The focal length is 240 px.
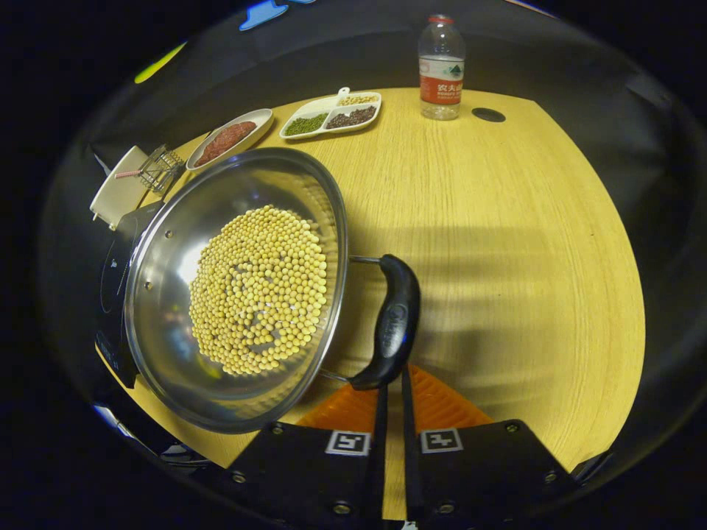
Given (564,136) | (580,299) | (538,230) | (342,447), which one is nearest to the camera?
(342,447)

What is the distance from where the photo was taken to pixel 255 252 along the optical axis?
0.221 meters

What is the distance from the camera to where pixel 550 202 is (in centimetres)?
17.7

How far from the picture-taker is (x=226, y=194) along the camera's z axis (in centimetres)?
23.8

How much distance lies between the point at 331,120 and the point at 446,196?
236mm

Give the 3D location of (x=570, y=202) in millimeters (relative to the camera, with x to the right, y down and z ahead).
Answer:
(237, -85, 171)

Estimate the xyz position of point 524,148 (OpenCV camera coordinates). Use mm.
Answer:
(218, -182, 215)

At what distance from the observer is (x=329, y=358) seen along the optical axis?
6.75 inches

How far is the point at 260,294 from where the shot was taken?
20.1 cm

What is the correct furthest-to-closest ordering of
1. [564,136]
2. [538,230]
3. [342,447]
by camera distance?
[564,136] → [538,230] → [342,447]

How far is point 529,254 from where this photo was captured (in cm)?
16.5

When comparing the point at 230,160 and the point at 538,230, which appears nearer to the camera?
the point at 538,230

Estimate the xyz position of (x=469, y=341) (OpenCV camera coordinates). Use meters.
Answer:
(0.084, 0.065, 0.151)

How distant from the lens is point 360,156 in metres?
0.260

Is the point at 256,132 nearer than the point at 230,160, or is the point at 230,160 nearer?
the point at 230,160

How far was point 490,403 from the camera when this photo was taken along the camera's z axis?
126 millimetres

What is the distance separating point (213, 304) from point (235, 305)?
0.104ft

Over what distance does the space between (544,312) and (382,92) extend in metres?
0.491

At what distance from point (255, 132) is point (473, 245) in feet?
1.272

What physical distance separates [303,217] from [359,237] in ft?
0.191

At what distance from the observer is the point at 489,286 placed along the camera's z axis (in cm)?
16.4

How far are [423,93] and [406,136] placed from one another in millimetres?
89
